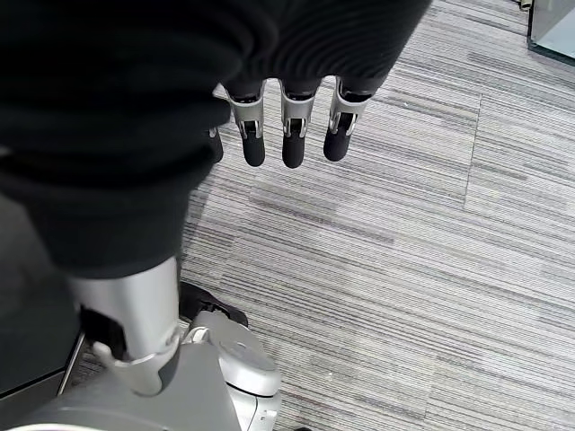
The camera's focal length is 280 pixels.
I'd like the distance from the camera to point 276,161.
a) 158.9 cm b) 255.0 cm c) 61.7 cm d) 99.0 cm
c)
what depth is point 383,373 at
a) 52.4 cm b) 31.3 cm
a)
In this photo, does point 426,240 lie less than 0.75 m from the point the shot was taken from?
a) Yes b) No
a)
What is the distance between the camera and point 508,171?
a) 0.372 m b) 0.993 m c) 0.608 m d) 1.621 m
c)
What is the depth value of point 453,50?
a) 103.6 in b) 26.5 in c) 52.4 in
b)
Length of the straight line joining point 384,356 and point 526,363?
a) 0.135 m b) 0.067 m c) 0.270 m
c)
